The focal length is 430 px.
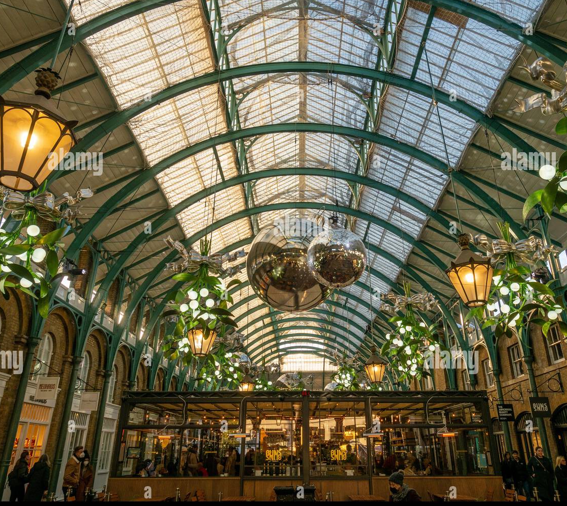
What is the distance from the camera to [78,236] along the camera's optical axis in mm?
14564

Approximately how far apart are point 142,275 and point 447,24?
57.6 ft

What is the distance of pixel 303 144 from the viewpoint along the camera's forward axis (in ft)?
65.7

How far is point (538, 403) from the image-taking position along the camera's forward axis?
12389 millimetres

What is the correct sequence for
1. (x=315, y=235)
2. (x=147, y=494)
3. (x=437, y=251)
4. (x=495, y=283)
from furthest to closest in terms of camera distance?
(x=437, y=251) → (x=147, y=494) → (x=495, y=283) → (x=315, y=235)

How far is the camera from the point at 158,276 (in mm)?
22893

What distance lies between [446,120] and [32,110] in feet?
44.9

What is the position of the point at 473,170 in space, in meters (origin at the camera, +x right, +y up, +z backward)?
(6.66, 2.89, -14.63)

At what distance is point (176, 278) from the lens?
6606 mm

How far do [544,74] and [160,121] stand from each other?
13.3 m

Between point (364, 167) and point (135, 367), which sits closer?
point (364, 167)

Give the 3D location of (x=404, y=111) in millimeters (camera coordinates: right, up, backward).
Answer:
(4312, 5042, -15042)

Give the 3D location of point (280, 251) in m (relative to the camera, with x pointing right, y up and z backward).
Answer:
(-0.02, 0.01, -3.17)

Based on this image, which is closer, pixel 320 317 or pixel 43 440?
pixel 43 440

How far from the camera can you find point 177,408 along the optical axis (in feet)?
50.0

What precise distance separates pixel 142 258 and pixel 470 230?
14760 mm

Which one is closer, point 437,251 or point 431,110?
point 431,110

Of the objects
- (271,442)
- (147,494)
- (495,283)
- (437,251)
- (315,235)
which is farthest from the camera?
(437,251)

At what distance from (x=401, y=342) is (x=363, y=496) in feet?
12.8

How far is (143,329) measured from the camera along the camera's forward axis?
24439 mm

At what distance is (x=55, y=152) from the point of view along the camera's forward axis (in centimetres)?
307

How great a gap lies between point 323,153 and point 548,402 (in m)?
13.5

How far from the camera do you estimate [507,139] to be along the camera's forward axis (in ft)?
37.9
